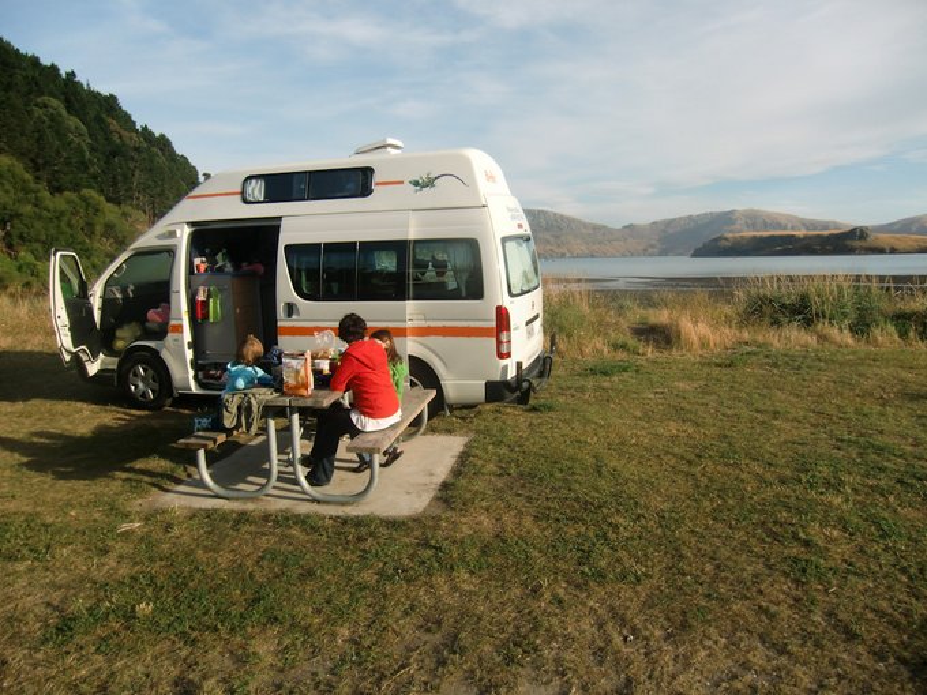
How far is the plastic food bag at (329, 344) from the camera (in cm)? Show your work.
Edges: (310, 348), (344, 348)
Physical size: about 33.3 cm
Size in pixels = 344 - 310 = 34 px
Focal length: about 660 px
Depth = focal length * physical size / size in pixels = 660 * 33.3 / 34 = 646.4 cm
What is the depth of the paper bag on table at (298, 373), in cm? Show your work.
Edges: (299, 352), (299, 396)
Physical size: about 34.1 cm
Size in pixels = 396 - 352 = 44 px
Depth = focal length * physical size / size in pixels = 660 * 34.1 / 44 = 511.5 cm
